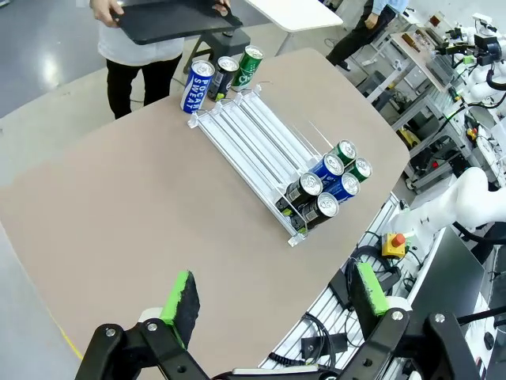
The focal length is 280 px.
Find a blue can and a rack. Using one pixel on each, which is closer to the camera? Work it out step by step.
Blue can: at (329, 169), depth ≈ 58.3 cm
Rack: at (267, 150), depth ≈ 71.4 cm
Comparison: 58.3 < 71.4
Closer to the camera: blue can
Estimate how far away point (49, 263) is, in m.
0.42
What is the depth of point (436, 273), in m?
0.93
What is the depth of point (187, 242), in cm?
55.2
